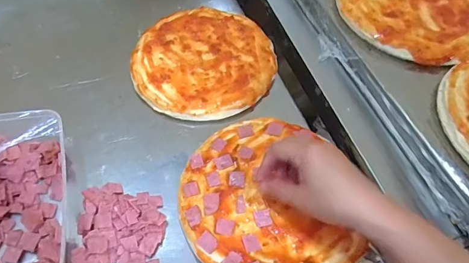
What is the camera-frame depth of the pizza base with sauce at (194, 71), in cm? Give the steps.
Opposite edges: (130, 64), (277, 64)
Actual size parallel to the image plane ≈ 20.8 cm
Size in pixels = 277 - 130 = 147 px
Focal length ≈ 380 px
Distance = focal length * actual size / size in pixels = 380 * 20.8 / 147 = 53.8 cm
